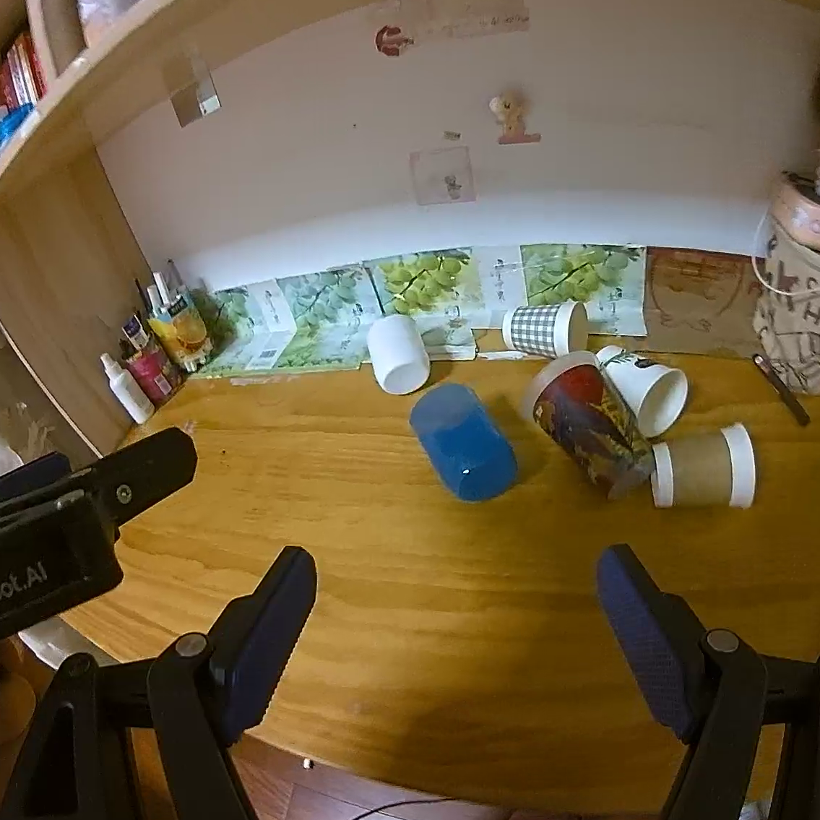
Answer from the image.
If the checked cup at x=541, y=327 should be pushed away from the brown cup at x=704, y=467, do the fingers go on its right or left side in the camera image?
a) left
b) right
b) right

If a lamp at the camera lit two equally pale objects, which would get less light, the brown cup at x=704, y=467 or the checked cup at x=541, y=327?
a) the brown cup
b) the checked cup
b) the checked cup

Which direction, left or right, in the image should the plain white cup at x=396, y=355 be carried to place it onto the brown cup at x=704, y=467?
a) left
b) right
b) right

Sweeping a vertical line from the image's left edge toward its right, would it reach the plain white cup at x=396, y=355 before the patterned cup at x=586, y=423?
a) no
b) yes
b) yes

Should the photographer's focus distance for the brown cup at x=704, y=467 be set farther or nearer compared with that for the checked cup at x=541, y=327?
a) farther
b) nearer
b) nearer

